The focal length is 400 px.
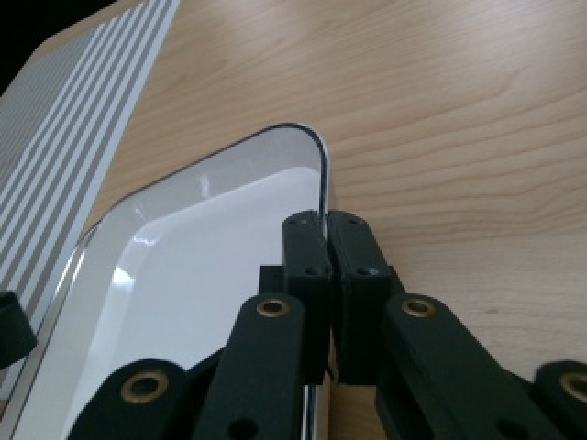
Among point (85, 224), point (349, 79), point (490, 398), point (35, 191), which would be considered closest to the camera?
point (490, 398)

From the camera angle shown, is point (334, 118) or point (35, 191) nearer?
point (334, 118)

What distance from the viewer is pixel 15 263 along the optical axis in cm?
29.0

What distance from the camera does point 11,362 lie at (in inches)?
6.73

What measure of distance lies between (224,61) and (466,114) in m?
0.197

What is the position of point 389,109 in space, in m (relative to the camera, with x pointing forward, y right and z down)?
(0.201, 0.048, -0.056)

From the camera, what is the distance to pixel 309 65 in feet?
0.827

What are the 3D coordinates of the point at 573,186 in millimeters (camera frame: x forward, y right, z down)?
(141, 99, -12)

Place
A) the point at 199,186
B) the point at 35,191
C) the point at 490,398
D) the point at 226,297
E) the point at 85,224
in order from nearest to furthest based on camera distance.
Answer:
the point at 490,398, the point at 226,297, the point at 199,186, the point at 85,224, the point at 35,191

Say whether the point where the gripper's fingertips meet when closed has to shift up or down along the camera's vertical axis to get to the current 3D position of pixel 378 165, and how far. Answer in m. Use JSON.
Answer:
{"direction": "up", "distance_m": 0.032}

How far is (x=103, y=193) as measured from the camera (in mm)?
284

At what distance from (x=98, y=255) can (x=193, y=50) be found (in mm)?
215

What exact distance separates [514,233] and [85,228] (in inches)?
10.11

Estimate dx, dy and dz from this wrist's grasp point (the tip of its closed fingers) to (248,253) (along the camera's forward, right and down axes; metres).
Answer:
(0.061, -0.027, 0.008)

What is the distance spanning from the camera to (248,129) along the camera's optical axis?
24.6 centimetres

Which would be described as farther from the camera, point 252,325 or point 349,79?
point 349,79

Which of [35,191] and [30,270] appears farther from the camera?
[35,191]

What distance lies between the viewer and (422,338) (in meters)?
0.062

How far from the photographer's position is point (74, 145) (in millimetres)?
350

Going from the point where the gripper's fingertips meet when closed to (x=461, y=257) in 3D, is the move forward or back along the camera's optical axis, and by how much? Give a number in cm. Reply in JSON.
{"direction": "forward", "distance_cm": 3.4}

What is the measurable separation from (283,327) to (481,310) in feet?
0.314

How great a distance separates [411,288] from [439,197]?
0.134 feet

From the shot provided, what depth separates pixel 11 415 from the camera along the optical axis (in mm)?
162

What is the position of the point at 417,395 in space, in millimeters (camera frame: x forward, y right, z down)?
(57, 18, 25)

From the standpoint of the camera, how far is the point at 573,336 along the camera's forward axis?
4.69 inches

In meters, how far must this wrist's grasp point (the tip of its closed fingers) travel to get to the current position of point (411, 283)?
0.055
